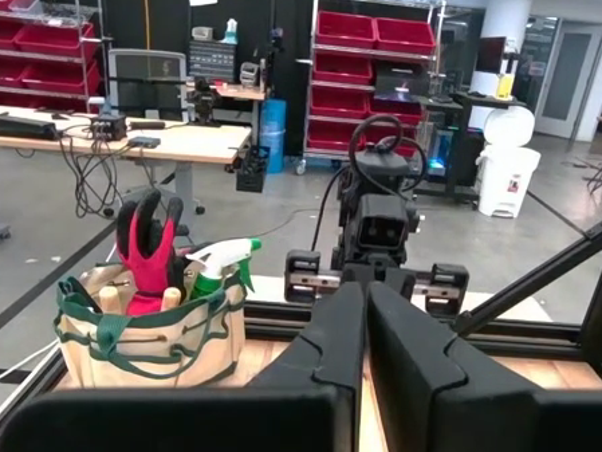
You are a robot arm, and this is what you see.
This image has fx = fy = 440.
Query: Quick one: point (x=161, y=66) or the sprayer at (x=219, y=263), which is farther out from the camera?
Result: Point (x=161, y=66)
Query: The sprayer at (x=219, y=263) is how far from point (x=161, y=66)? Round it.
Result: 2.6 m
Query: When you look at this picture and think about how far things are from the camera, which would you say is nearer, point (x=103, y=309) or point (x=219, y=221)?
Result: Point (x=103, y=309)
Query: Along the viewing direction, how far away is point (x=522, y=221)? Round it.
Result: 3.6 m
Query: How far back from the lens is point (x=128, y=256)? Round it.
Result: 0.5 m
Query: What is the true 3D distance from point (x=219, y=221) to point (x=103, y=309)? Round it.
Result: 2.8 m
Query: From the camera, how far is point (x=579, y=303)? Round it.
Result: 2.4 m
